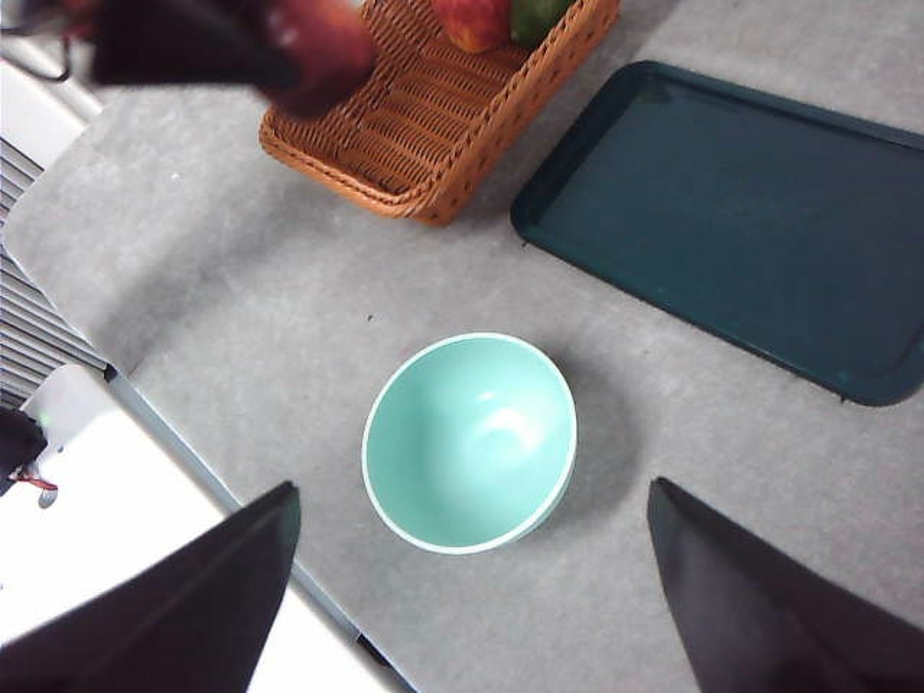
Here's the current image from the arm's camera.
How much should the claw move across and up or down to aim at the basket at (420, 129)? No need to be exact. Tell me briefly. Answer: Go 4 centimeters left and 4 centimeters up.
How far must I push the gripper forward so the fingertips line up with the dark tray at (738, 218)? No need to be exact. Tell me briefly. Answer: Close to 29 centimeters.
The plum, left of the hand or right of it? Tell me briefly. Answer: From what I can see, left.
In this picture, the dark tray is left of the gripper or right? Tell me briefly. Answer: Right, judging by the image.
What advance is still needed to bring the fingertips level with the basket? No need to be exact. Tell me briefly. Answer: 44 centimeters ahead.
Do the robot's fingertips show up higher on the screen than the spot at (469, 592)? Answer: Yes.
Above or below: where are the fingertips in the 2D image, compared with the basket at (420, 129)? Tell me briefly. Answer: The fingertips appear below the basket at (420, 129) in the 2D image.
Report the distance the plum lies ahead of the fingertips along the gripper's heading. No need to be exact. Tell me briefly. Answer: Still 23 centimeters.
